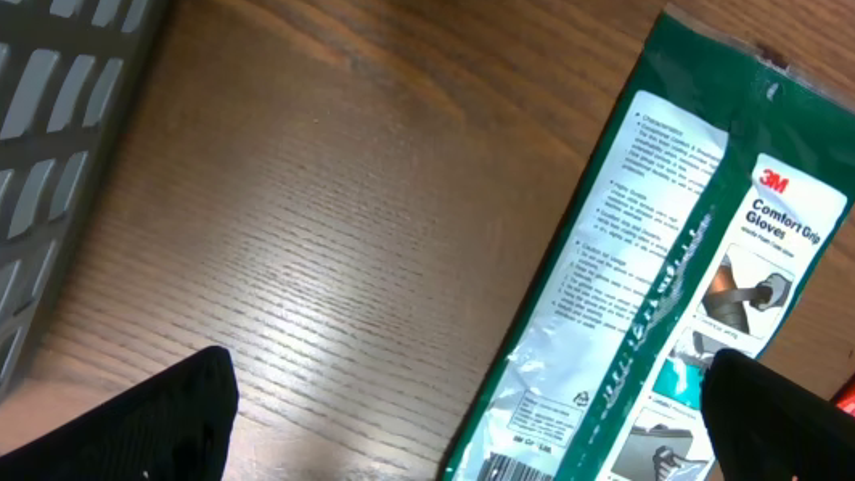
Query: Which direction, right or left, would you tug the long green pack to get it nearer the middle of the image?
Result: Left.
Query: Gripper shoves the long green pack sideways, camera view: which way does it go, right or left?
Result: Right.
